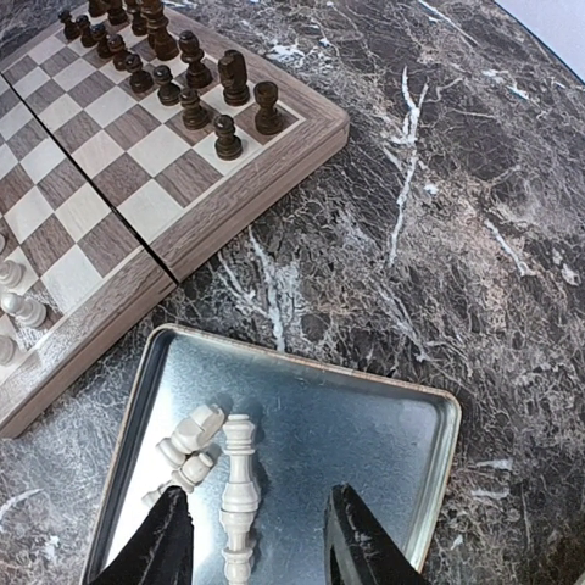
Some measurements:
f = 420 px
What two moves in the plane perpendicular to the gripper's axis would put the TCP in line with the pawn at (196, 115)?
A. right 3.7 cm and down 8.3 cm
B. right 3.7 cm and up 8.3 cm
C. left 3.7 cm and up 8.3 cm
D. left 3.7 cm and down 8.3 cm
C
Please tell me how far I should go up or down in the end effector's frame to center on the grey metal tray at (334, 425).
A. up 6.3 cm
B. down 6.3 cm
B
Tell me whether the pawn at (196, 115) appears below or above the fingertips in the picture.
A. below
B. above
B
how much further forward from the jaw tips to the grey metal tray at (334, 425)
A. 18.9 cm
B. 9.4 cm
B
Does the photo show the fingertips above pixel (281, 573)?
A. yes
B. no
A
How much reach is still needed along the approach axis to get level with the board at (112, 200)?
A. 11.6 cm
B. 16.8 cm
B
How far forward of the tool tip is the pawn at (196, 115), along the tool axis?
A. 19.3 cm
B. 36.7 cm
A
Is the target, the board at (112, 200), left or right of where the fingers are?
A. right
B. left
B
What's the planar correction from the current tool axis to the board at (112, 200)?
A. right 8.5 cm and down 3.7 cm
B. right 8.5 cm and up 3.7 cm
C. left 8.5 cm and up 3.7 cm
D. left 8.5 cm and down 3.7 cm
C
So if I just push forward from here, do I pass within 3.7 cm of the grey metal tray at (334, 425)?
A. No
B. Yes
A
